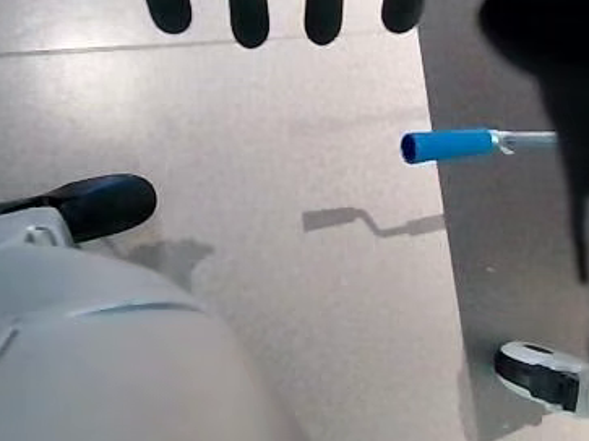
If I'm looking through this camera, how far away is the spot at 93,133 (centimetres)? The spot at 93,133 sits about 61.0 cm away.
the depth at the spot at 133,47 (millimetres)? 626 mm from the camera.
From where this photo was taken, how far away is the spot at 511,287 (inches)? Maybe 34.1 in.
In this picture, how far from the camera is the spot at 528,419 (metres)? Around 0.885 m.
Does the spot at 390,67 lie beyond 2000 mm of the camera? no
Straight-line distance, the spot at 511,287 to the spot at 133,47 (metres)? That's roughly 0.705 m.
